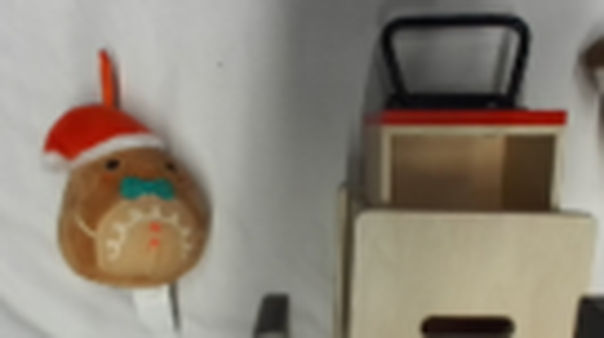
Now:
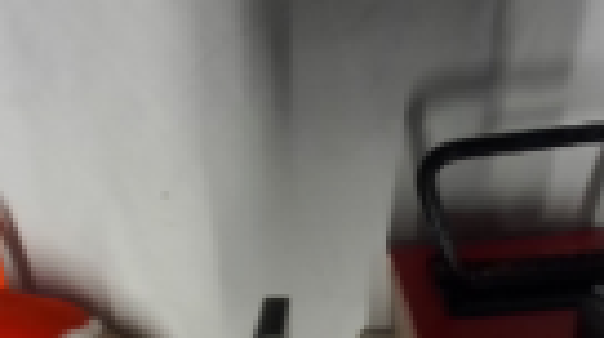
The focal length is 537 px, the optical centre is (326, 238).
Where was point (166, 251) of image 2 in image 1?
[214, 105]
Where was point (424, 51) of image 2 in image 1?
out of view
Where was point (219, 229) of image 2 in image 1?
[252, 91]
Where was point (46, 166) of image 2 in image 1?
[147, 35]
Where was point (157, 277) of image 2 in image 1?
[205, 125]
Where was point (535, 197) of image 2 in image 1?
[458, 88]
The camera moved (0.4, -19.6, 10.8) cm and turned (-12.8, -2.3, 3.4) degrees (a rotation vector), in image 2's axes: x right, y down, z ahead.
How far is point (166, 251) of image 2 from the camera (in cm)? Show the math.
Match in image 1: (214, 105)
Lens distortion: small
Corrected for the turn = (214, 105) rotated by (12.8, 2.3, -3.4) degrees = (216, -23)
Shift in y = -23 - 251 = -274 px
Pixels from centre = -23 - 238 = -261 px
Depth = (focal length * move down - pixels from centre * move ahead) / shift = (537 * (-19.6) - (-261) * 10.8) / (-274) = (-10525.2 - (-2818.8)) / (-274) = -7706.4 / (-274) = 28.1 cm
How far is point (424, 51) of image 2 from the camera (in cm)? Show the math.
Match in image 1: out of view, so can't triangulate
Depth by eye: about 24.1 cm
